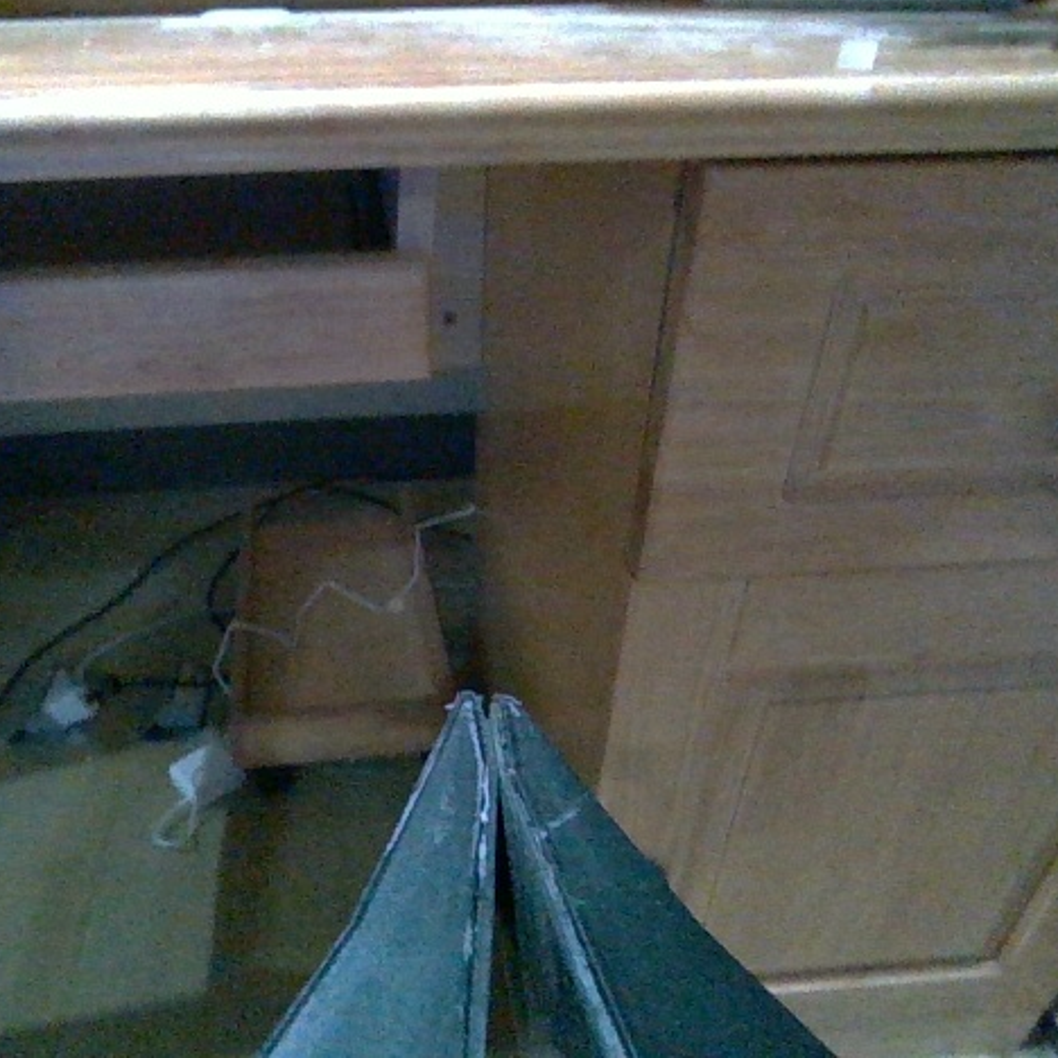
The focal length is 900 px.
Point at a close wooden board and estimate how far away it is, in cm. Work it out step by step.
Location: (145, 328)
Endpoints: (50, 272), (56, 396)
Span in pixels = sqrt((56 - 50)^2 + (396 - 272)^2) = 124 px
Real span: about 4.7 cm
Depth = focal length * real span / span in pixels = 900 * 4.7 / 124 = 34.1 cm
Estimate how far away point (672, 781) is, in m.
0.535
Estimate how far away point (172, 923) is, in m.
0.901
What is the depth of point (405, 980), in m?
0.062
